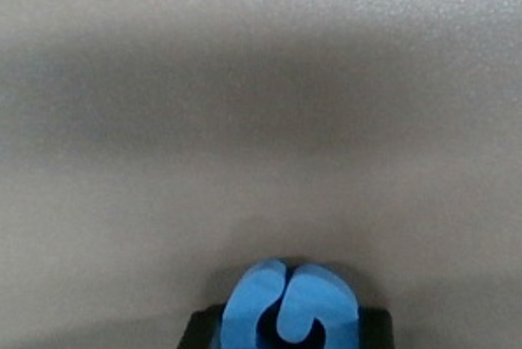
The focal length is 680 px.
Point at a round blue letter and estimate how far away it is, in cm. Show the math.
Position in the image: (289, 334)
Endpoints: (220, 326), (359, 339)
Apparent span = sqrt((359 - 220)^2 + (339 - 326)^2) = 140 px
Real span ≈ 2.9 cm
Distance from the camera = focal length * real span / apparent span = 680 * 2.9 / 140 = 14.1 cm
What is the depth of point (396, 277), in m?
0.152
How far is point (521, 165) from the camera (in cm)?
14.9
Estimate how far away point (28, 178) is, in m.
0.152
